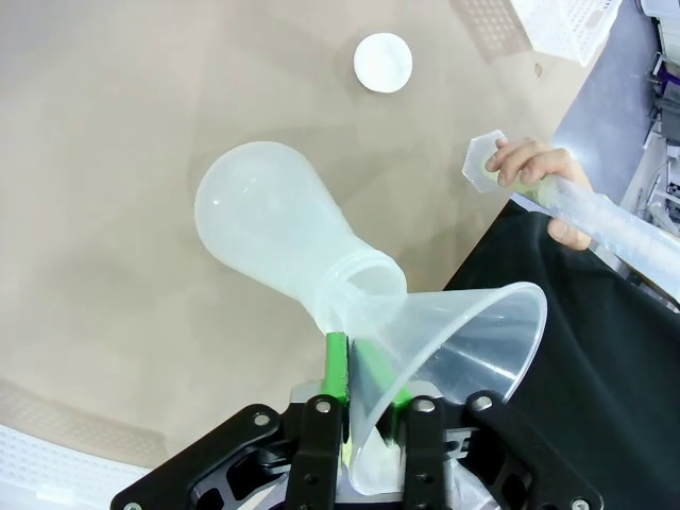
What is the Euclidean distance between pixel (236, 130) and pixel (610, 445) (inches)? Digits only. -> 16.3
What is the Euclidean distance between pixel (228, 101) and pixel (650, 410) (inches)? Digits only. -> 17.8
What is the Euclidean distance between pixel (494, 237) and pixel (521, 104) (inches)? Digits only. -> 6.9
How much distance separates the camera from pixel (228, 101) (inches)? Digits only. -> 10.2
